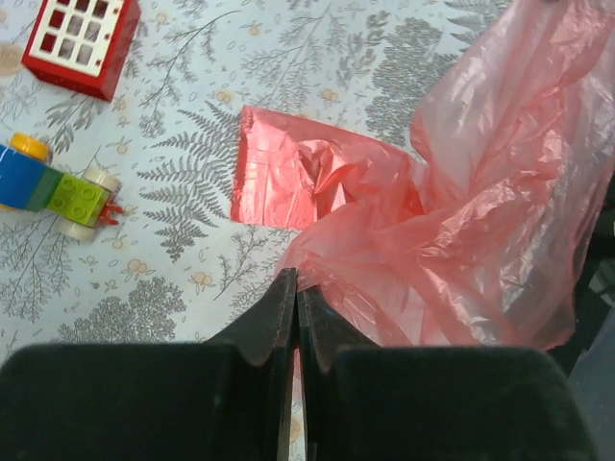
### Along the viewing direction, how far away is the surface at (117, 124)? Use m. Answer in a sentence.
The estimated depth of the surface at (117, 124) from the camera is 0.348 m.

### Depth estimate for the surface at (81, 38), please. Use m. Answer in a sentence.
Measured from the camera, the surface at (81, 38) is 0.314 m away.

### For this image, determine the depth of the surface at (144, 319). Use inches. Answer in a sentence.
Looking through the camera, the surface at (144, 319) is about 13.5 in away.

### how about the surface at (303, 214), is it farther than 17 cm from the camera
yes

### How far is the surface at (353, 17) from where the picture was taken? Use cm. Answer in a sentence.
Measured from the camera, the surface at (353, 17) is 40.6 cm away.

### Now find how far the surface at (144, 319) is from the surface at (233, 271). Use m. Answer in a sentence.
Going straight from the surface at (233, 271) to the surface at (144, 319) covers 0.091 m.

